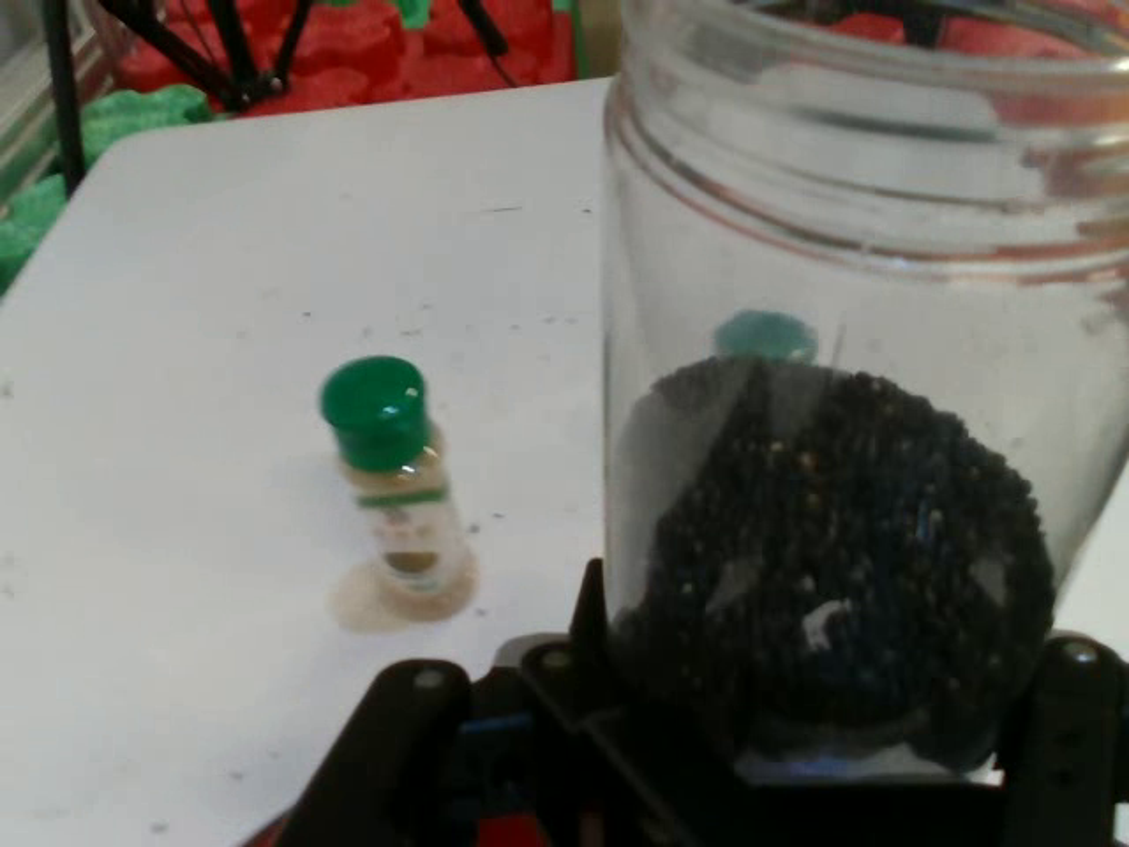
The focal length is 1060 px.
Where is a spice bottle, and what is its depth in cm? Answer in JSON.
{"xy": [374, 397], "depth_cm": 35.3}
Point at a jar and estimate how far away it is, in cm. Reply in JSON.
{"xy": [884, 595], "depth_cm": 11.4}
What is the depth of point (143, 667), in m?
0.41
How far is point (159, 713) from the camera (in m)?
0.40
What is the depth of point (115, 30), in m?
1.06
